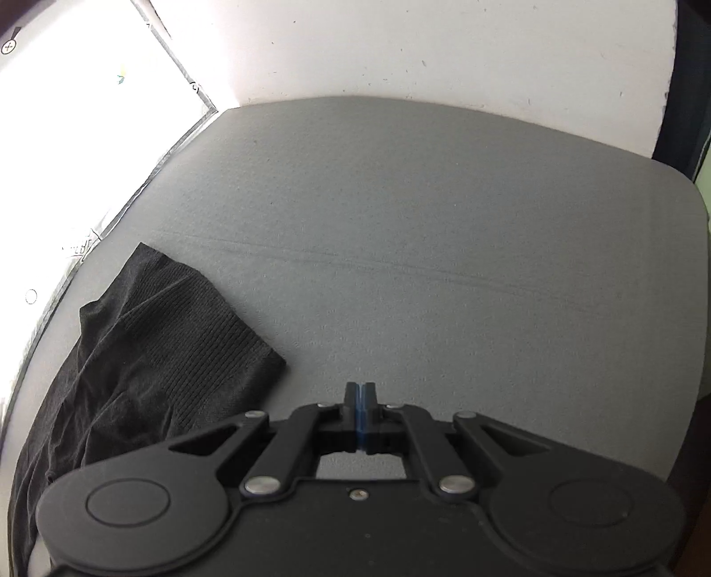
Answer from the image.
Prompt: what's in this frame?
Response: A black robot gripper with its jaws closed points over a grey surface, with a crumpled dark ribbed cloth on the left and white panels behind.

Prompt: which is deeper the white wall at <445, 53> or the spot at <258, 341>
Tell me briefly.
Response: The white wall at <445, 53>, I'd say.

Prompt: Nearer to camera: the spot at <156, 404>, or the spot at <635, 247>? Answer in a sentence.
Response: That would be the spot at <635, 247>.

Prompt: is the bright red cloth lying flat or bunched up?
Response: The cloth is dark grey or black, not red, and it's partly bunched up.

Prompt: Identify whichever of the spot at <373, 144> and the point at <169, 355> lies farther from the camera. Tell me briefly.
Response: The spot at <373, 144>.

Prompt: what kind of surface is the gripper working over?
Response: A plain matte grey surface with rounded corners and a faint crease across it.

